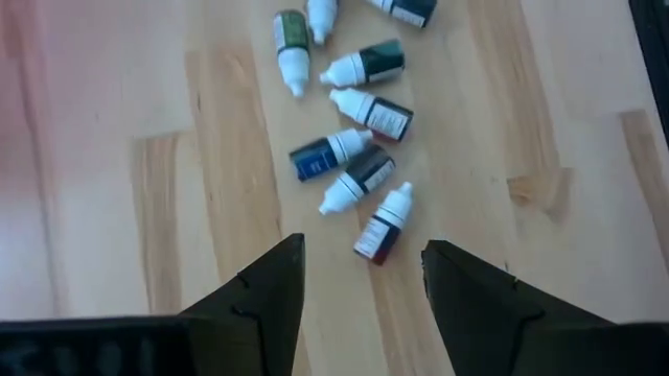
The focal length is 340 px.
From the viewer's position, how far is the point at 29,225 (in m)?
0.202

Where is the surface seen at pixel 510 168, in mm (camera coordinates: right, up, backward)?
(102, 13, -198)

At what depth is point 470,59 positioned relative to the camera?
0.203 metres

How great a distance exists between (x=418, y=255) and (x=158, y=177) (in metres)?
0.161

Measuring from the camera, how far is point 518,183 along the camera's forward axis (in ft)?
0.648

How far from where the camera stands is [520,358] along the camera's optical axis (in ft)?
0.201

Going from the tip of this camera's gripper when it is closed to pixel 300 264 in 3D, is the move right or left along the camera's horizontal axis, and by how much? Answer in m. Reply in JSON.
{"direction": "left", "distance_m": 0.020}

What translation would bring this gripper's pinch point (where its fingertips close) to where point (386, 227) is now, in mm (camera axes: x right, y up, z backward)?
(16, 0, -72)

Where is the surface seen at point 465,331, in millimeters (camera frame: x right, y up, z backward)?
(30, -33, -79)

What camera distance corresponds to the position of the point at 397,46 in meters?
0.190

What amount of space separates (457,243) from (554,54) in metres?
0.129

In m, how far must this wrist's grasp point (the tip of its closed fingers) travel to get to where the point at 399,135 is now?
0.095

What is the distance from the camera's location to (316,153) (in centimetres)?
18.5

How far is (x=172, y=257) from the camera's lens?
19.9cm

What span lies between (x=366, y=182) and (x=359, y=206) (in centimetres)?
2.0

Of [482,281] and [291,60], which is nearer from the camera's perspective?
[482,281]

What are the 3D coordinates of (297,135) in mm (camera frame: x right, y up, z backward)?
(-24, 34, -203)

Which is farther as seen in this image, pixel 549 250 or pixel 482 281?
pixel 549 250

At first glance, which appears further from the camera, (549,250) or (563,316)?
(549,250)

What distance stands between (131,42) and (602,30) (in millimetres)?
290

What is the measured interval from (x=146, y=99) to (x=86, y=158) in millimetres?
51

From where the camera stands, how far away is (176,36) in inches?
8.25

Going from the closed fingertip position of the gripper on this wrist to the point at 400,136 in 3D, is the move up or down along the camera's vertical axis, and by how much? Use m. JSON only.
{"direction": "up", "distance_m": 0.050}

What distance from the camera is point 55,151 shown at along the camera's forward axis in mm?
206

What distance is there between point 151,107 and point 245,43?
0.070 m
